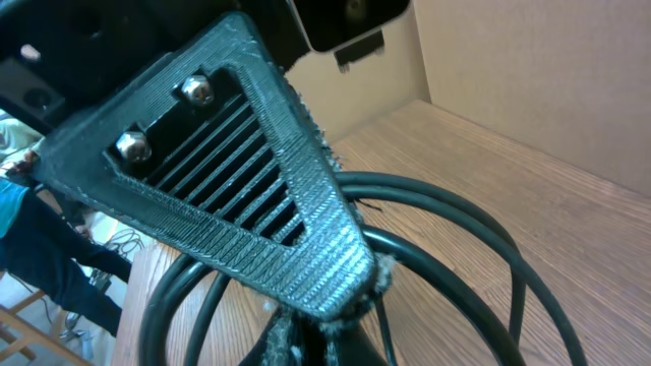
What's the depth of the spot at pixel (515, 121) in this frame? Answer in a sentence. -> The spot at pixel (515, 121) lies at roughly 22.9 in from the camera.
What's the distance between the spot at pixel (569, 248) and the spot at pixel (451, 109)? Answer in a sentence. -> The real-world distance between the spot at pixel (569, 248) and the spot at pixel (451, 109) is approximately 16.5 in.
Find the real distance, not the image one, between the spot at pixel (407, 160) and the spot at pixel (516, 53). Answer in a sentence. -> The straight-line distance between the spot at pixel (407, 160) and the spot at pixel (516, 53) is 10.4 in.
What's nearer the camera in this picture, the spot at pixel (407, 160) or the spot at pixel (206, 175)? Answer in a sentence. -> In this photo, of the spot at pixel (407, 160) and the spot at pixel (206, 175), the one closer to the camera is the spot at pixel (206, 175).
